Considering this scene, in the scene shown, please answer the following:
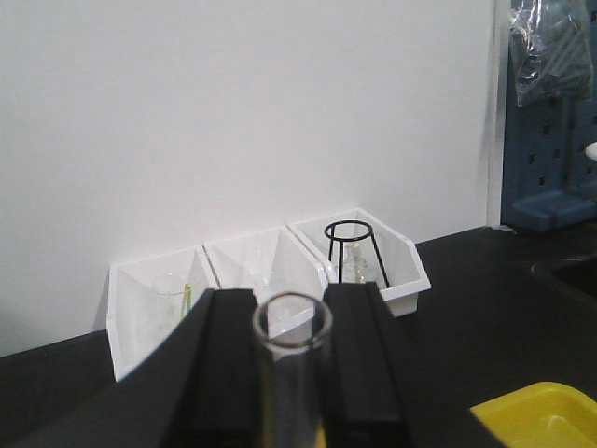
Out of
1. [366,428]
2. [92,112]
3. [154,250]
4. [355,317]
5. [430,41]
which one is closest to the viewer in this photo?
[366,428]

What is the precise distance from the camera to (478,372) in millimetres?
609

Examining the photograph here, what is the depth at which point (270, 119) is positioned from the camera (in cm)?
78.8

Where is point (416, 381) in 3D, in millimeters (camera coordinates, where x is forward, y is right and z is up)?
(78, 22, -30)

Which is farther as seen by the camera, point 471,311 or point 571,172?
point 571,172

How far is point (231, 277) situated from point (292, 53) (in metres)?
0.404

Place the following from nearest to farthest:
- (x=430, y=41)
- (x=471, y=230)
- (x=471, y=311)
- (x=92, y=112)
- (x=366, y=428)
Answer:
(x=366, y=428) → (x=92, y=112) → (x=471, y=311) → (x=430, y=41) → (x=471, y=230)

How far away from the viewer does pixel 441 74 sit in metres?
0.876

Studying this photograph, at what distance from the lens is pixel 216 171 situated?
0.783 meters

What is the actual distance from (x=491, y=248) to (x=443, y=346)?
13.41 inches

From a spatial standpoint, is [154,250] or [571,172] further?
[571,172]

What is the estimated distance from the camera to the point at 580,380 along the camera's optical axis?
0.580 meters

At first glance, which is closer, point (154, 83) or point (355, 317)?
point (355, 317)

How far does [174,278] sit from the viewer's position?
79.6 centimetres

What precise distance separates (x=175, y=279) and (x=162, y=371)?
2.443ft

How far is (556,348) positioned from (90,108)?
748 mm

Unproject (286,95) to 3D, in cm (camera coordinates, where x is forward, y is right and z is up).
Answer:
(78.5, -0.2, 18.4)

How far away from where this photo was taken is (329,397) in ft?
0.281

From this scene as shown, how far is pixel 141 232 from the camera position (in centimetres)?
77.2

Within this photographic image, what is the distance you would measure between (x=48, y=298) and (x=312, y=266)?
1.416ft

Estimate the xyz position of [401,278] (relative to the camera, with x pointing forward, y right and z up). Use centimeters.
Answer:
(76.4, 18.8, -12.4)

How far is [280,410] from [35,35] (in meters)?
0.700

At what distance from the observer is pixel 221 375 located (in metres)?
0.083
